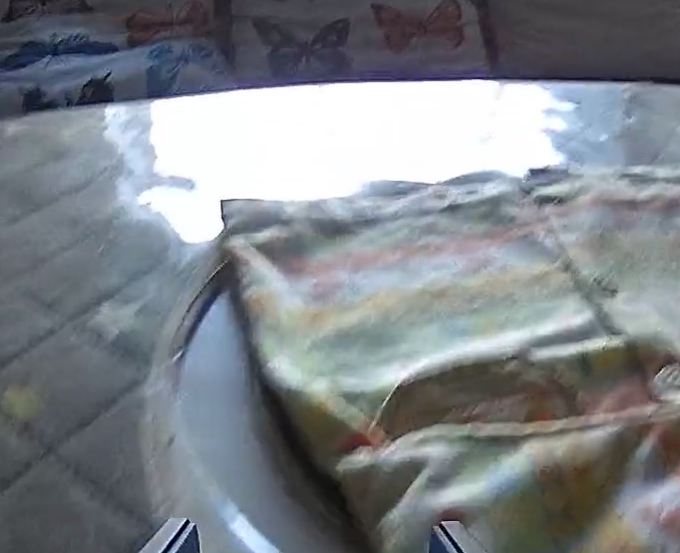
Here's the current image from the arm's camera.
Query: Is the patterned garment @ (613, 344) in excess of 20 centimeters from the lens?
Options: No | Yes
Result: Yes
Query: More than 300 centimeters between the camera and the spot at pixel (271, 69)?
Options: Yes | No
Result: No
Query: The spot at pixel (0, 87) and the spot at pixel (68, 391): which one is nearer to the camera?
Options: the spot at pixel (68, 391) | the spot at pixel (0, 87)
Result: the spot at pixel (68, 391)
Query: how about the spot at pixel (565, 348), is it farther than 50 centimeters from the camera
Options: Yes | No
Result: No
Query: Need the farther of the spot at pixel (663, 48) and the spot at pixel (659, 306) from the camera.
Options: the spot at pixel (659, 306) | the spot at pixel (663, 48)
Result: the spot at pixel (663, 48)
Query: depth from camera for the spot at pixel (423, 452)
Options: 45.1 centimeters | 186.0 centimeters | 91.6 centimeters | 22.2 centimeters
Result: 22.2 centimeters
